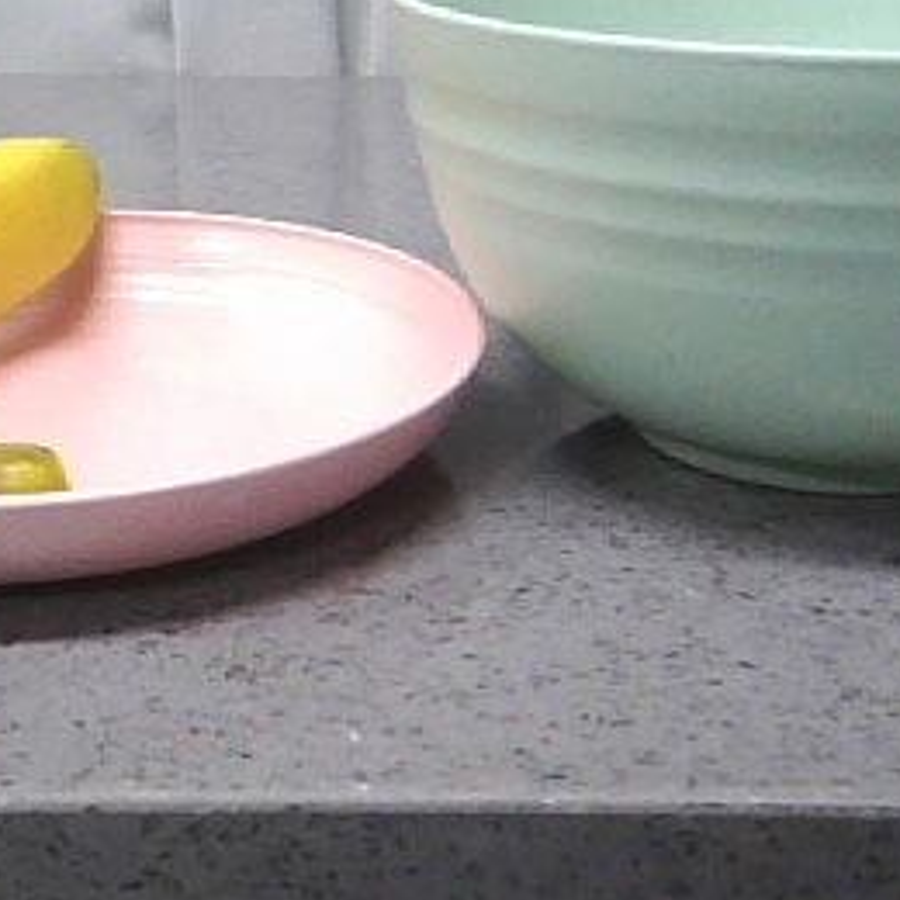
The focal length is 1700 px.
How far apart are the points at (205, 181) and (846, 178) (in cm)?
61.3
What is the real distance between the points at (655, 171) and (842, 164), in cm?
3.2
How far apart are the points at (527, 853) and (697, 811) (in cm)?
2.6
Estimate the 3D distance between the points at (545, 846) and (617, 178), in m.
0.118
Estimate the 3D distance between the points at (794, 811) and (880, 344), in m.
0.088
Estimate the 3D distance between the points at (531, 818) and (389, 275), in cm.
20.3
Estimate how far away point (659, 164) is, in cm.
28.9
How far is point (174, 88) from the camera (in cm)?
83.9
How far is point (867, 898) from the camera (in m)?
0.255
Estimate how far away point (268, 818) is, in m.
0.253
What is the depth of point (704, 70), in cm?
27.7
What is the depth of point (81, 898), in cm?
25.6
